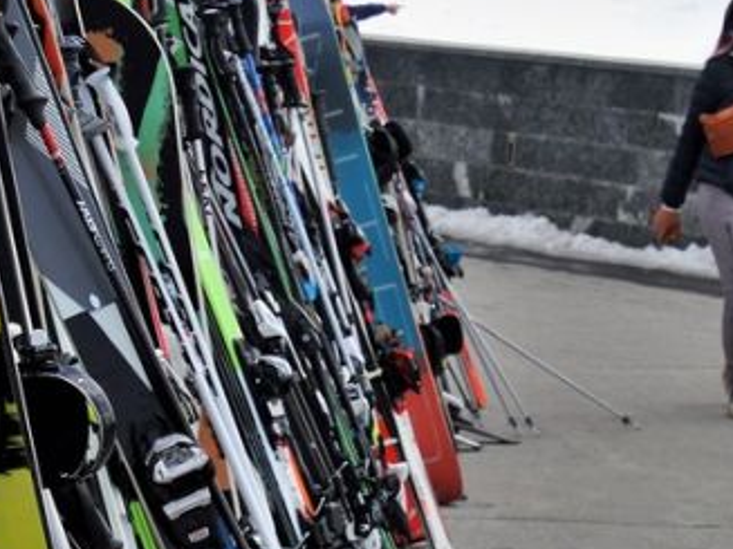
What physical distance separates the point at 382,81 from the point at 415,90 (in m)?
0.30

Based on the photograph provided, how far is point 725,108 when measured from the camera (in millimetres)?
9205

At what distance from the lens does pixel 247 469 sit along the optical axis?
4.20 meters

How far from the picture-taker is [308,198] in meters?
6.87

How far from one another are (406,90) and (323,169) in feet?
32.4

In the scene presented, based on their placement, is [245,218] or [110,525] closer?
[110,525]

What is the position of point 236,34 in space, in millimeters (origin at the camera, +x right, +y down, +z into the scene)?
(-365, -670, 6419)

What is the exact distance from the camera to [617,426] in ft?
30.8

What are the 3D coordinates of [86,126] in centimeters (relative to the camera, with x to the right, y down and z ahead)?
(-50, -26, 406)

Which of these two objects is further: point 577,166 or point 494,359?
point 577,166

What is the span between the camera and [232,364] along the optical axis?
4.53 m

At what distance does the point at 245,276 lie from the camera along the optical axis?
5.22 meters

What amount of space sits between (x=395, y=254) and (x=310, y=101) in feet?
2.08

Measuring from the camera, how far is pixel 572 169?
1622 cm

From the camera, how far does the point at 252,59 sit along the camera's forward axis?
6494 mm

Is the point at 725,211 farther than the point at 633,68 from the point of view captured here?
No

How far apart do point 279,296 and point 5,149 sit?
266 cm

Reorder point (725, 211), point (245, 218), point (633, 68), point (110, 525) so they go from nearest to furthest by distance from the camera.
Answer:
point (110, 525) < point (245, 218) < point (725, 211) < point (633, 68)

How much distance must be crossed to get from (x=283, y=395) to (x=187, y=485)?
1.17 metres

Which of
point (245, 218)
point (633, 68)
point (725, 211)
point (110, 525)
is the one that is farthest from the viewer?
point (633, 68)

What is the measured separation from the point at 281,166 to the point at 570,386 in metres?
3.89

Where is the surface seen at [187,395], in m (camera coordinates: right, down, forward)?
(-0.31, 0.21, 3.94)

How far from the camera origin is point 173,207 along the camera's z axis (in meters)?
4.73
